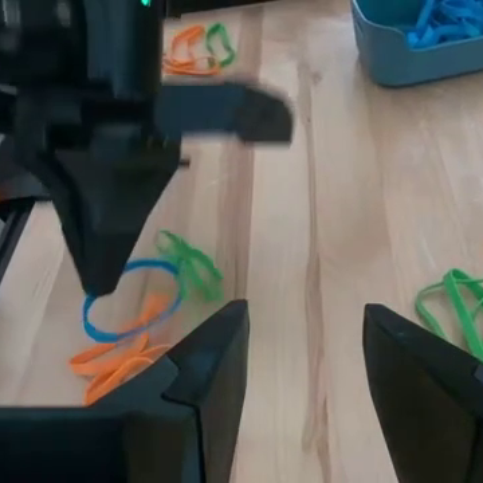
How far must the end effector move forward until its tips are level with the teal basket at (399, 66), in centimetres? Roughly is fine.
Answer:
About 28 cm, forward only.
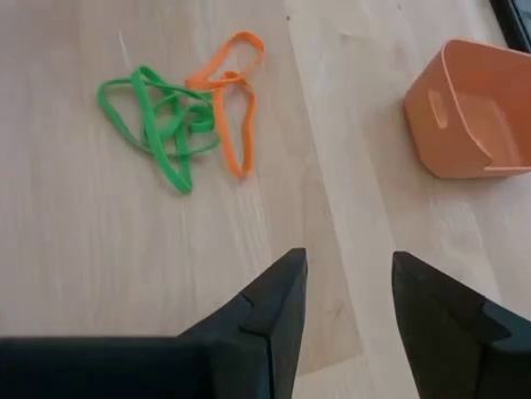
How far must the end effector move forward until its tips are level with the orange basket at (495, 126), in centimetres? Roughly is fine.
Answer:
About 27 cm, forward only.
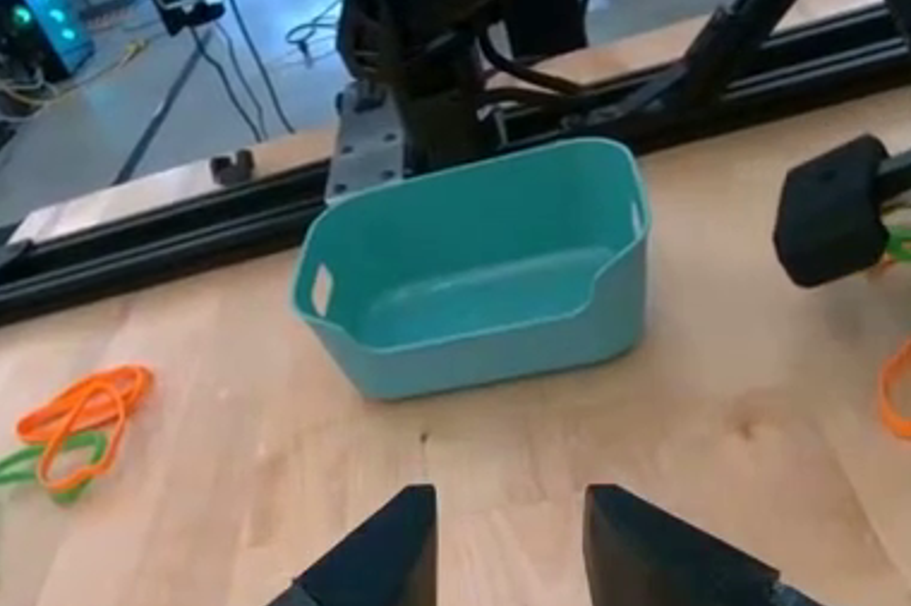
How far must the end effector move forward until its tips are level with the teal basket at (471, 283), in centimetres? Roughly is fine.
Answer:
About 30 cm, forward only.
